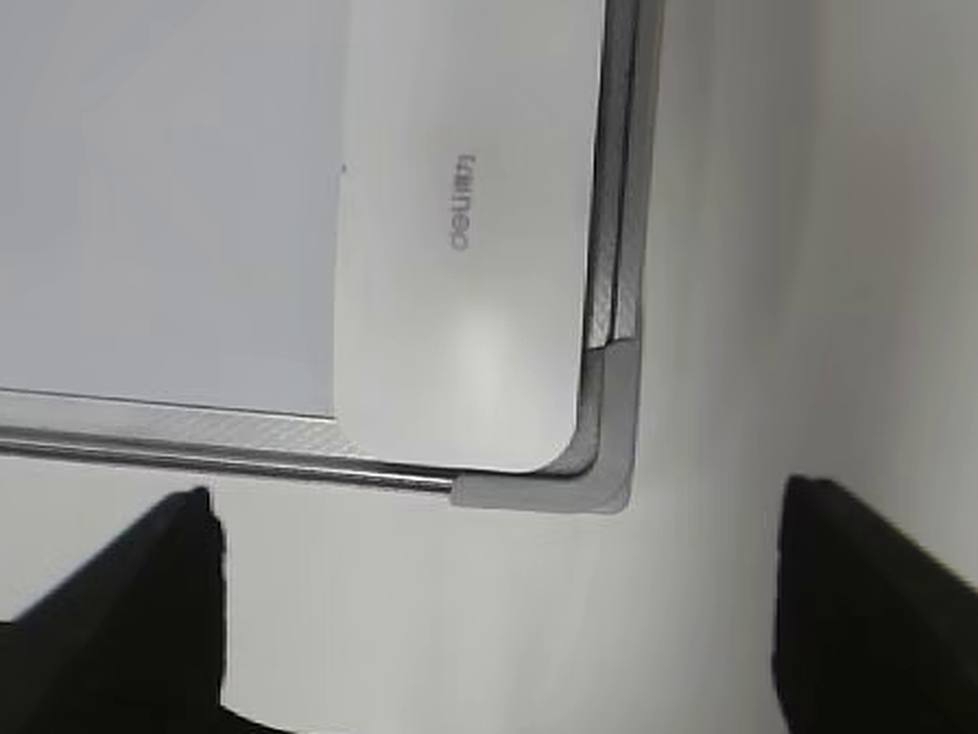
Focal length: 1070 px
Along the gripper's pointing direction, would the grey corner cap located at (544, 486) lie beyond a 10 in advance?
No
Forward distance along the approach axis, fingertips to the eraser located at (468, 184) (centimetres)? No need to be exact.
17 cm
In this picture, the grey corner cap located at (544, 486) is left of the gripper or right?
Right
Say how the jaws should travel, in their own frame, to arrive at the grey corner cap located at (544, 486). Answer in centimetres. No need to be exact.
Right: 2 cm, down: 9 cm, forward: 15 cm
